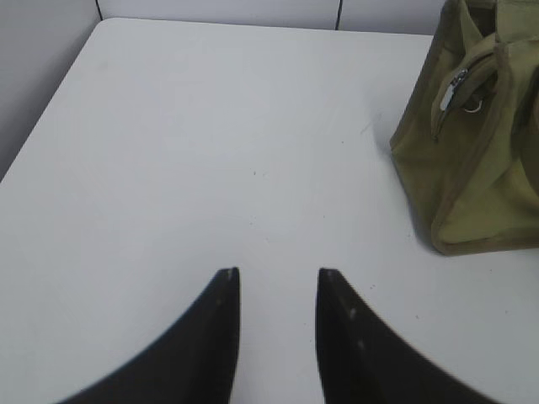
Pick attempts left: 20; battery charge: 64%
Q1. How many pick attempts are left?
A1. There are 20 pick attempts left.

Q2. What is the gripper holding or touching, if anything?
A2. Nothing

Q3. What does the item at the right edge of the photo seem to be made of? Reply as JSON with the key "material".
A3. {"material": "fabric"}

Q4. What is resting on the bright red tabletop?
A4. The tabletop is white, not red, and an olive-green fabric item rests on it.

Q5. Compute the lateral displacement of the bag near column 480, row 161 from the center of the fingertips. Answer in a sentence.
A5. Centering the tool tip on the bag near column 480, row 161 calls for a sideways translation of 17.1 centimeters right.

